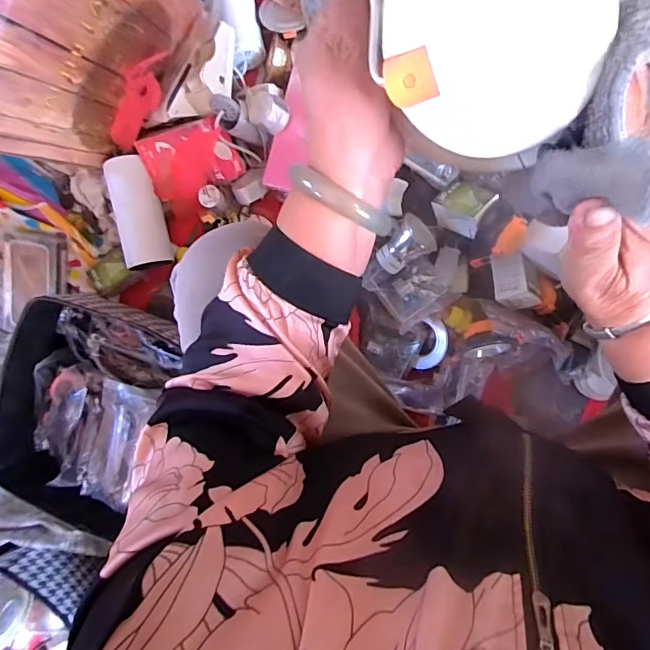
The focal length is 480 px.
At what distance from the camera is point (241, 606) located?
211 mm

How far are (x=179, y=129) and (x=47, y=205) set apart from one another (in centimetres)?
27.9

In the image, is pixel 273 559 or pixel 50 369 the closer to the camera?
pixel 273 559

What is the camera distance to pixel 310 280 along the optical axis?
30.5cm

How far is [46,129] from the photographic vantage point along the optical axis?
0.617 m

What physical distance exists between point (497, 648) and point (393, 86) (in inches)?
10.00

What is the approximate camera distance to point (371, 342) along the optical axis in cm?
81.7

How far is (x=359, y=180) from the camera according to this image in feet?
0.947

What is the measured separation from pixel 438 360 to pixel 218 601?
638 mm

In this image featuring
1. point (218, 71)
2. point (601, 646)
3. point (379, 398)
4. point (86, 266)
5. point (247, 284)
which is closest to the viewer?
point (601, 646)

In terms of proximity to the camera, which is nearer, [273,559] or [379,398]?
[273,559]

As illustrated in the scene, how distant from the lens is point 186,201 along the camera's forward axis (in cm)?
83.6

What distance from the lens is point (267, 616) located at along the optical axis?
0.672 ft

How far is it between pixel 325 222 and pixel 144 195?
614 millimetres

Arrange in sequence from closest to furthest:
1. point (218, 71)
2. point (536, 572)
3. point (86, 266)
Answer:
point (536, 572)
point (218, 71)
point (86, 266)

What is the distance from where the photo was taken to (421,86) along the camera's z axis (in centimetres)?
22.9

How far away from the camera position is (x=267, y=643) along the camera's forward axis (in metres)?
0.195

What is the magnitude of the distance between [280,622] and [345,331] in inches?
7.22

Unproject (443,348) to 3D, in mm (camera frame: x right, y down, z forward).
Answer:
(194, 38, 788)

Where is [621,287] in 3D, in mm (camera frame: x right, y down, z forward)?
(151, -19, 246)

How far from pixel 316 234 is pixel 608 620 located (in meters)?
0.243

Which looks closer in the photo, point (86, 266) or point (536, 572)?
point (536, 572)

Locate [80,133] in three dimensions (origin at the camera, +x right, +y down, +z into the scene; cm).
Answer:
(-34.3, -26.9, 67.6)
